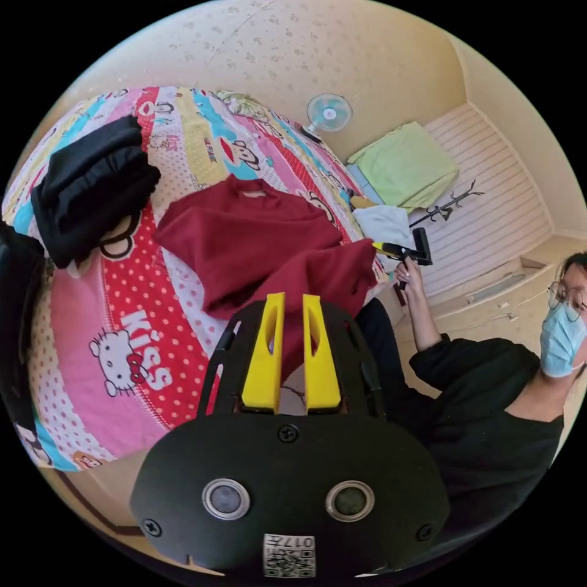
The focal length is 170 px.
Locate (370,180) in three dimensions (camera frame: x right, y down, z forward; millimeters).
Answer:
(840, -1353, 1574)

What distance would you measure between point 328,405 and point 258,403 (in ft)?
0.092

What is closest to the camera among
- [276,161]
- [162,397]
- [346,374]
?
[346,374]

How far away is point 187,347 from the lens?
180 millimetres

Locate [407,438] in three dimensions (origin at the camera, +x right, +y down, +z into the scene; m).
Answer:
(0.039, 0.049, 0.041)

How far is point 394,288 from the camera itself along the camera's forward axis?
2.245 metres

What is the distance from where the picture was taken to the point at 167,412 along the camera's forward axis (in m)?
0.142

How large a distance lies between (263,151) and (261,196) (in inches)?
12.89

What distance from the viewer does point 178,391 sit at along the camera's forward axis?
15.8cm

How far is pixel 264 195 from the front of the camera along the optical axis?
374 mm

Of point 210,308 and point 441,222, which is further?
point 441,222

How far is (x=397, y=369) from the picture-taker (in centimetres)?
45.7

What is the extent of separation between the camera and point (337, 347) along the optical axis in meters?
0.084

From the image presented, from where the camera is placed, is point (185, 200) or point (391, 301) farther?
point (391, 301)

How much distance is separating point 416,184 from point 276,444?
2.201 m

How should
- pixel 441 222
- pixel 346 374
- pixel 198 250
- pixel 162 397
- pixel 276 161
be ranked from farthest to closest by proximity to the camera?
pixel 441 222 → pixel 276 161 → pixel 198 250 → pixel 162 397 → pixel 346 374

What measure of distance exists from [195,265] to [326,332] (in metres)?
0.193

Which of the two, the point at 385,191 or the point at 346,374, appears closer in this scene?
the point at 346,374

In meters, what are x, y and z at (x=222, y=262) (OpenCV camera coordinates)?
(-0.099, -0.051, 0.218)

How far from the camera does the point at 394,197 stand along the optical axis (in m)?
1.497

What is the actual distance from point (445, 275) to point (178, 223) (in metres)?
2.574

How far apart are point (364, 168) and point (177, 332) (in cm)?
227.4

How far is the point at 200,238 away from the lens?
7.76 inches
